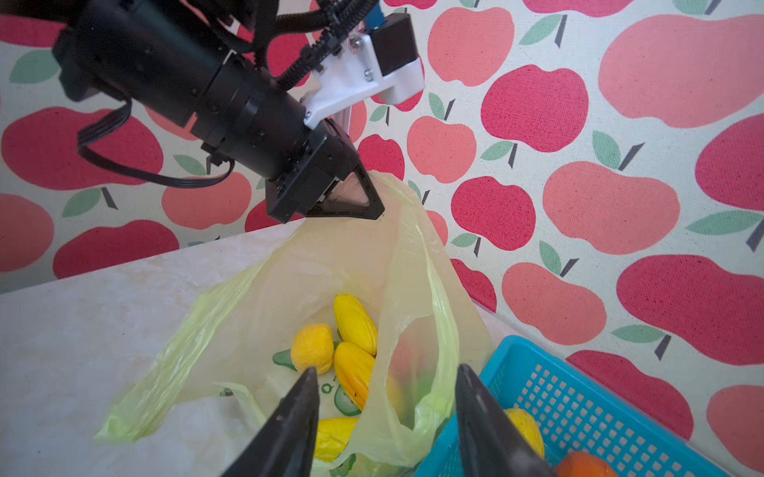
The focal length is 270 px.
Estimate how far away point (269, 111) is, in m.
0.164
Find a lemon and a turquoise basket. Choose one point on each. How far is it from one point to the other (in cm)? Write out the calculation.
Lemon: pixel (311, 351), depth ~ 37.0 cm
Turquoise basket: pixel (585, 419), depth ~ 34.3 cm
Gap in the image plane ~ 36.5 cm
Depth gap = 37.0 - 34.3 = 2.7 cm
Distance = sqrt(gap in the image plane**2 + depth gap**2) = sqrt(36.5**2 + 2.7**2) = 36.6 cm
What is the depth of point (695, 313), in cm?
41.4
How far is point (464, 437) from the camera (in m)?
0.084
